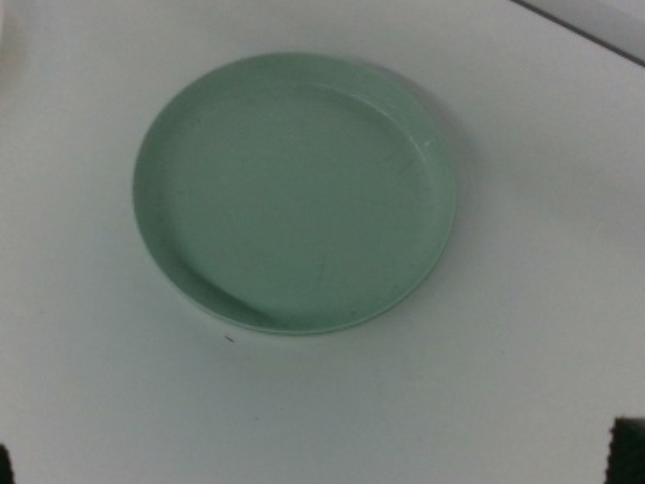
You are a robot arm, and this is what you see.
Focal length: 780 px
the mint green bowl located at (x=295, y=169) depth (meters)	0.47
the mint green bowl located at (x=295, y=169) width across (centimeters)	19
